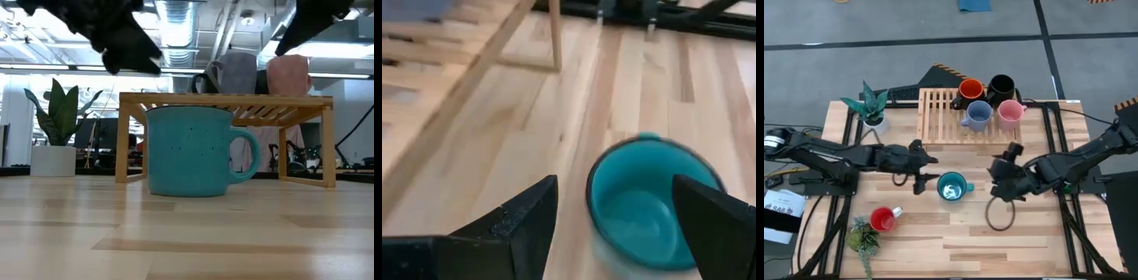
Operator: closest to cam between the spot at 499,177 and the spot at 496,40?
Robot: The spot at 496,40.
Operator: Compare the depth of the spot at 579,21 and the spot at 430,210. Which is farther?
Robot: The spot at 579,21.
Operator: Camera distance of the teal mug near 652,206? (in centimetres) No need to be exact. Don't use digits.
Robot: Twenty-eight centimetres.
